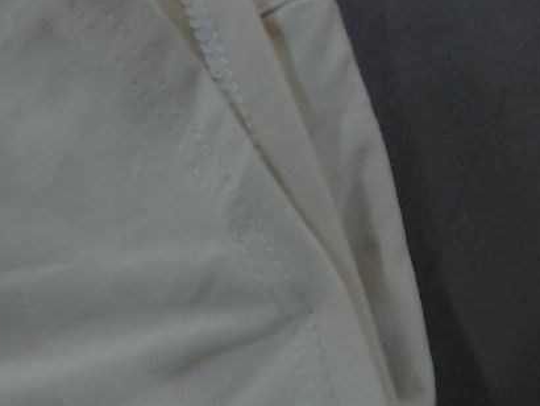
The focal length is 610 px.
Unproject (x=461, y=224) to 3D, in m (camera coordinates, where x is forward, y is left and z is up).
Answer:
(0.159, -0.048, -0.005)

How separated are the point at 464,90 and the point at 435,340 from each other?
2.51 inches

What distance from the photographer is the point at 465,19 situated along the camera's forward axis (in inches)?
6.16

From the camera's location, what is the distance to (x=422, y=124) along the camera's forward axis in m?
0.159

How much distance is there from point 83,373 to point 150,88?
79 millimetres

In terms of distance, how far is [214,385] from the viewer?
16.3 cm

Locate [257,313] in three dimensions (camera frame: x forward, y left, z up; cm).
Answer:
(15.9, 0.3, -2.8)

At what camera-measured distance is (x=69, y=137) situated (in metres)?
0.165

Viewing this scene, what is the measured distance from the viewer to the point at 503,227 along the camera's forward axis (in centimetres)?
15.8

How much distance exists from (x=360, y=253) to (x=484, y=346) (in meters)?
0.038

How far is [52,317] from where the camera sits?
166 mm

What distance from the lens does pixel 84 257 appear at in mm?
165

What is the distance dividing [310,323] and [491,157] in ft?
0.201

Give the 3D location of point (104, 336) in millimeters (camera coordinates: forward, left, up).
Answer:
(164, 45, -36)

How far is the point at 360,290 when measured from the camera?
15.4 centimetres

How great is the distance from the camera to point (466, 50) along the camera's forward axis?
15.7 centimetres

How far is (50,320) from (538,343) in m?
0.126

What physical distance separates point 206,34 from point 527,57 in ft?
0.265
